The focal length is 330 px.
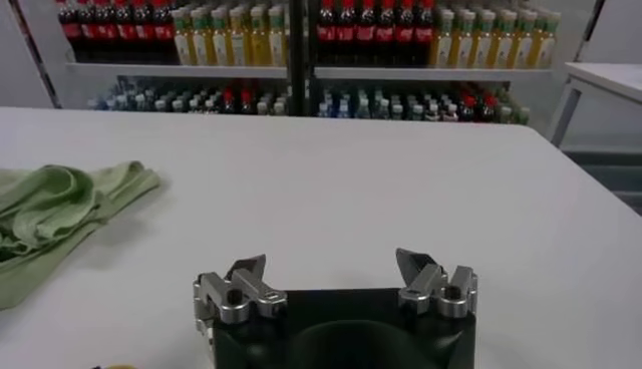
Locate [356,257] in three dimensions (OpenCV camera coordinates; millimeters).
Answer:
(31, 67, 324)

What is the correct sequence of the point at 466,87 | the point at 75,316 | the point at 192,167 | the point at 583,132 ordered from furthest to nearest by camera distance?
1. the point at 583,132
2. the point at 466,87
3. the point at 192,167
4. the point at 75,316

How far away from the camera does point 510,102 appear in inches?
53.84

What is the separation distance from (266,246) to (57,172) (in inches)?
9.48

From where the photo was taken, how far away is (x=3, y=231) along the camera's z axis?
0.326 metres

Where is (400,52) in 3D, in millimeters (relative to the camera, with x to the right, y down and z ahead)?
(284, -507, 1239)

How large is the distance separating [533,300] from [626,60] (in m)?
2.067

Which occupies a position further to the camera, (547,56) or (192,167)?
(547,56)

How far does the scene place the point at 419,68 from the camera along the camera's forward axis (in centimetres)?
123.4

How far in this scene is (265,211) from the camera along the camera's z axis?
385 millimetres

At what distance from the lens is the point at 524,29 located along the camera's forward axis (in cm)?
116.6

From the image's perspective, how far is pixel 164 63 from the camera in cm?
127.7

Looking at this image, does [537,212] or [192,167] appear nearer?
[537,212]

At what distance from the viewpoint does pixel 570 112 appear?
1102 millimetres

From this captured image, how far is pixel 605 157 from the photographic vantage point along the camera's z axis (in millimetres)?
1998

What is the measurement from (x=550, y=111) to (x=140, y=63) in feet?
5.381

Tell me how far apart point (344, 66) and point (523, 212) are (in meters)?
0.996
